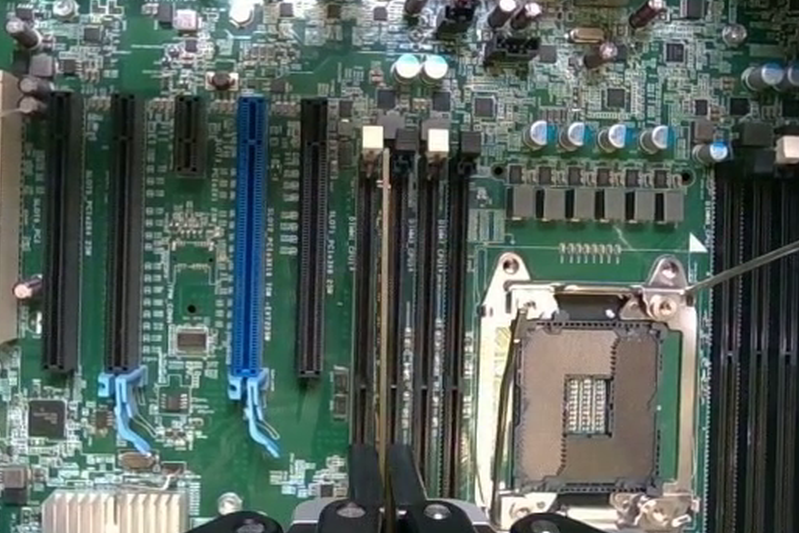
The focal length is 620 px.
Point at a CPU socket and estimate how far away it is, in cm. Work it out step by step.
Pixel: (586, 398)
Edge pixels: (584, 507), (588, 283)
Apparent span = √((588 − 584)² + (507 − 283)²) = 224 px
Physical span ≈ 7.8 cm
Depth = focal length × physical span / apparent span = 620 × 7.8 / 224 = 21.6 cm
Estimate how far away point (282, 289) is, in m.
0.209
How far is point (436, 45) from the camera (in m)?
0.211
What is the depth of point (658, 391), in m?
0.212
